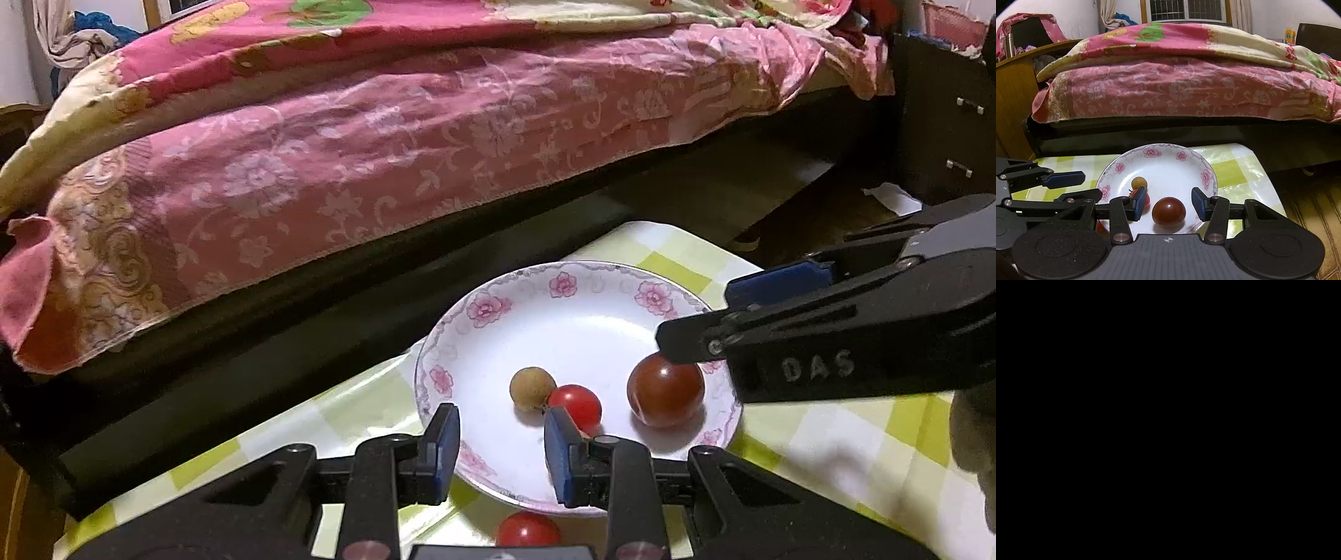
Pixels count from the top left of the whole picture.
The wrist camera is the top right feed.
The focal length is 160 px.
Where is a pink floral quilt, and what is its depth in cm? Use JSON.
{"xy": [1179, 90], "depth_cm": 26.4}
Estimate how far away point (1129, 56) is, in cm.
26.9
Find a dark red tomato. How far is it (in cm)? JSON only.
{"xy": [1169, 212], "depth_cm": 17.7}
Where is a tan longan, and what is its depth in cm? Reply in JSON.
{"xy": [1139, 182], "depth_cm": 23.3}
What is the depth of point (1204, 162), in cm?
24.3
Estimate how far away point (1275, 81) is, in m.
0.244
